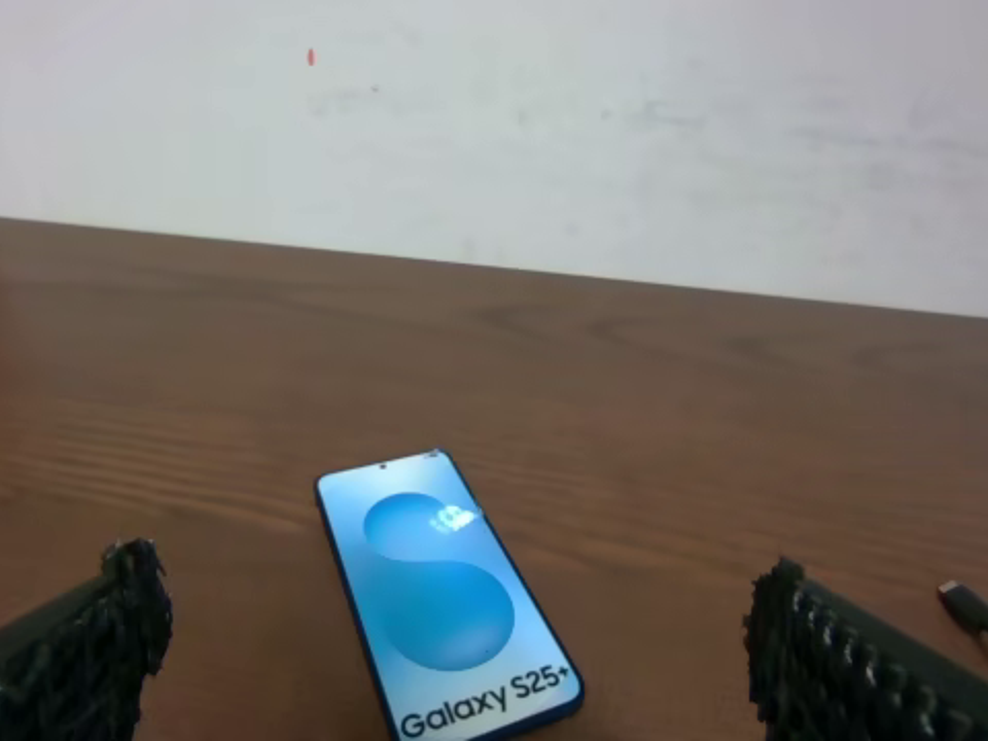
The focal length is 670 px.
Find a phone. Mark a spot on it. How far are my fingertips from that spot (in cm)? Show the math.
Where the fingertips would meet: pixel (451, 607), depth ≈ 9.5 cm
Phone: pixel (474, 669), depth ≈ 25.8 cm
Forward = object depth − fingertip depth = 25.8 − 9.5 = 16.3 cm
Right of the fingertips ≈ 0.7 cm
Down from the fingertips ≈ 8.2 cm
Distance = √(forward² + right² + down²) = √(16.3² + 0.7² + 8.2²) = 18.3 cm
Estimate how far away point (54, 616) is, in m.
0.076
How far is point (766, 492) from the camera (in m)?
0.368
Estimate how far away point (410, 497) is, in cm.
33.8
